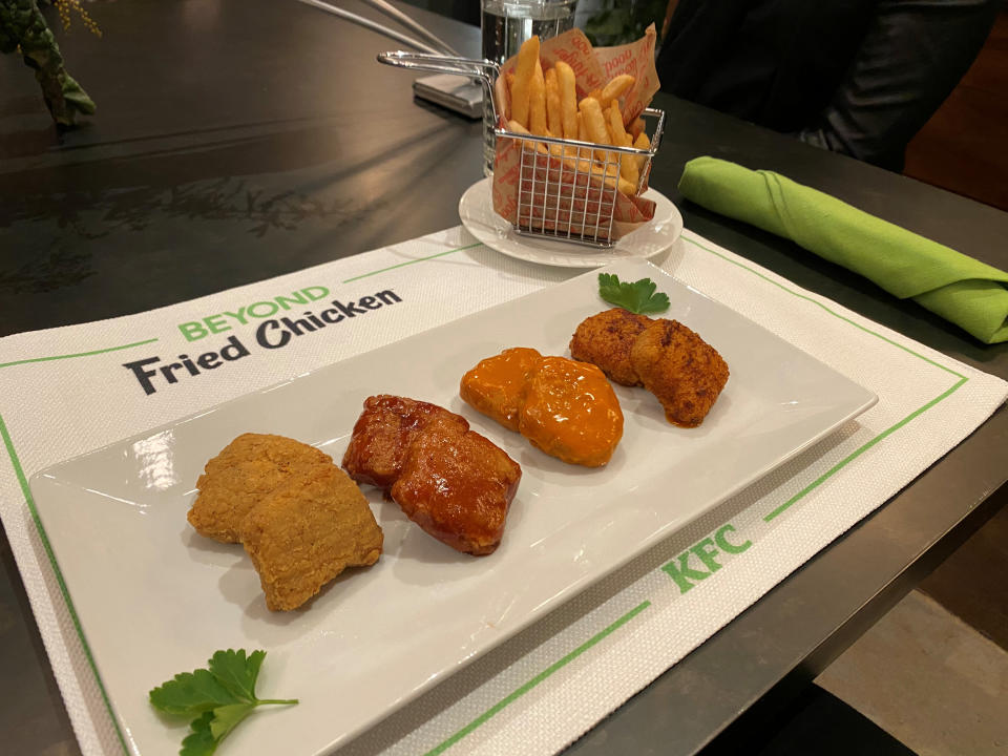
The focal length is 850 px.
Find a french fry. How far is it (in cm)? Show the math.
Location: (578, 162)
Edge pixels: (507, 125), (634, 192)
Apparent span = √((634 − 507)² + (192 − 125)²) = 144 px
Real span ≈ 8.1 cm
Distance from the camera = focal length × real span / apparent span = 850 × 8.1 / 144 = 47.8 cm
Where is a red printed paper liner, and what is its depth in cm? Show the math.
Location: (563, 167)
Edge pixels: (548, 230), (651, 24)
Apparent span = √((651 − 548)² + (230 − 24)²) = 230 px
Real span ≈ 13.5 cm
Distance from the camera = focal length × real span / apparent span = 850 × 13.5 / 230 = 49.9 cm
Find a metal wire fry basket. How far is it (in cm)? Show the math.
Location: (554, 164)
Edge pixels: (382, 53), (615, 212)
Apparent span = √((615 − 382)² + (212 − 53)²) = 282 px
Real span ≈ 16.2 cm
Distance from the camera = focal length × real span / apparent span = 850 × 16.2 / 282 = 48.8 cm
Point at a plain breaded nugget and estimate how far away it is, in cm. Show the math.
Location: (309, 536)
Edge pixels: (259, 581), (359, 489)
Apparent span = √((359 − 259)² + (581 − 489)²) = 136 px
Real span ≈ 4.8 cm
Distance from the camera = focal length × real span / apparent span = 850 × 4.8 / 136 = 30.0 cm
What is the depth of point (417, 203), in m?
0.558
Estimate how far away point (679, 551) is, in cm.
33.7
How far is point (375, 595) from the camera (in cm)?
30.3
